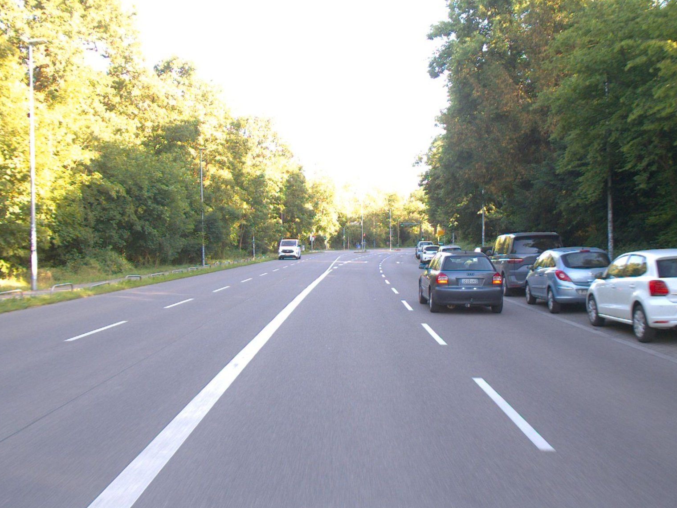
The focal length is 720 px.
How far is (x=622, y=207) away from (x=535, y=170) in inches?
194

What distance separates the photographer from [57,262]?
37.4 meters

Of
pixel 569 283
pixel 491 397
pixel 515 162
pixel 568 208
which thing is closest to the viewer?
pixel 491 397

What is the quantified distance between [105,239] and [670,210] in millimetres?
29371

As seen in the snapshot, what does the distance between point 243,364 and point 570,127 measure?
59.2 ft

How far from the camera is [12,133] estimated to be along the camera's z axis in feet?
88.9

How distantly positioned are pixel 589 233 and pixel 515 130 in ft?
29.1

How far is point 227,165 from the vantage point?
61423 millimetres

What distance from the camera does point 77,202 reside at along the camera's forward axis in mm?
35667

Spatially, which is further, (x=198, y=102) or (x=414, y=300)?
(x=198, y=102)

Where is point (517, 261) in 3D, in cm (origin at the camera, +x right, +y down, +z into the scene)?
(548, 22, 2181)

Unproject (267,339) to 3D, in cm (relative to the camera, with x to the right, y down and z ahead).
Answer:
(-116, 133, 1180)

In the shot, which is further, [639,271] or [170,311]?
[170,311]

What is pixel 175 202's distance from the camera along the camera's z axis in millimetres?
43872

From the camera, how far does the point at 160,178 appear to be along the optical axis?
137ft

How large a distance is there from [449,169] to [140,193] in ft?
56.8

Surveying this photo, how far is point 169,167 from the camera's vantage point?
44233 mm

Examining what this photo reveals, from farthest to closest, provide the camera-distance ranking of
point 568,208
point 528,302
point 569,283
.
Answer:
point 568,208
point 528,302
point 569,283

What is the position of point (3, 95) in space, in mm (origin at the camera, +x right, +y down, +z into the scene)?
(-13092, -5906, 28464)

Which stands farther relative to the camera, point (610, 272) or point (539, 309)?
point (539, 309)

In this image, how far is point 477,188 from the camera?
40.2 meters

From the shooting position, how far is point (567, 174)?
2659cm

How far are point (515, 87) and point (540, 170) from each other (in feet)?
28.9
